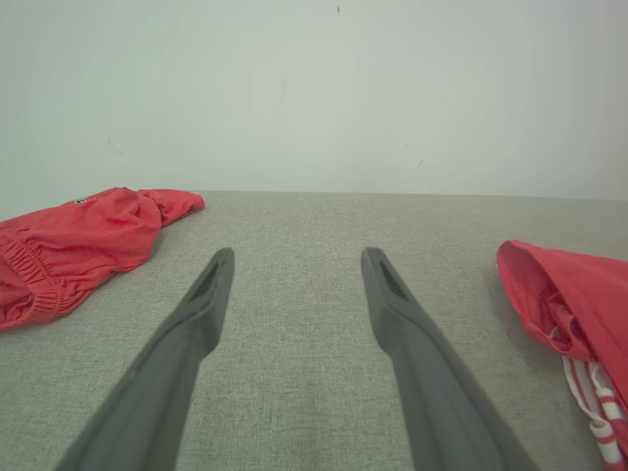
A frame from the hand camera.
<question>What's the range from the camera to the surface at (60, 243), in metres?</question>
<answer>About 0.242 m.</answer>
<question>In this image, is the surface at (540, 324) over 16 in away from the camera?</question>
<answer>no</answer>
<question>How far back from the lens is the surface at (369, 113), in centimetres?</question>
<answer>Maybe 58.2 cm.</answer>
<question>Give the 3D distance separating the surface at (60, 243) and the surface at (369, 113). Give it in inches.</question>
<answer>They're about 20.1 in apart.</answer>
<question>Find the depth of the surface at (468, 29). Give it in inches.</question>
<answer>Close to 21.1 in.</answer>
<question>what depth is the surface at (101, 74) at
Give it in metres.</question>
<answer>I'd estimate 0.513 m.</answer>
